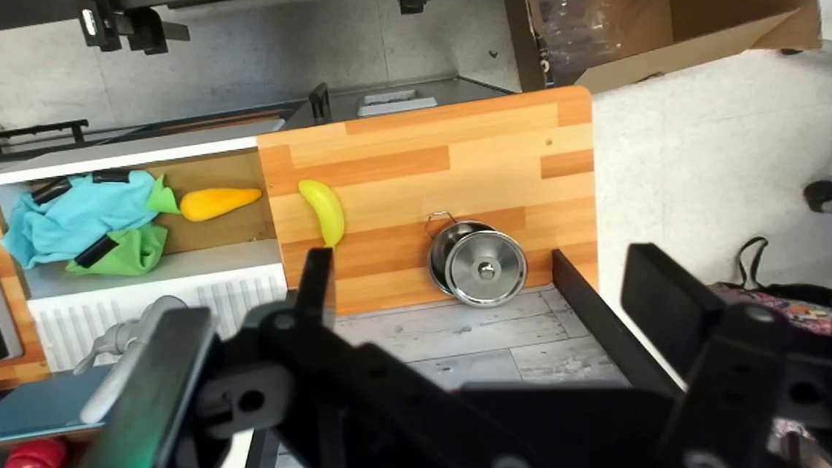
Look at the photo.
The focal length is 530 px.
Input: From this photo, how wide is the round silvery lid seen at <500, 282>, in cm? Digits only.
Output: 9.3
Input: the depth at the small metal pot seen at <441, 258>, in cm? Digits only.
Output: 64.6
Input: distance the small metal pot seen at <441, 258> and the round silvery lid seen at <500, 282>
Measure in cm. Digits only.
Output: 7.5
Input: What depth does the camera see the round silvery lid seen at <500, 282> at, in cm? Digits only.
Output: 62.5
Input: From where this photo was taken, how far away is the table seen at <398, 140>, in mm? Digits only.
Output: 631
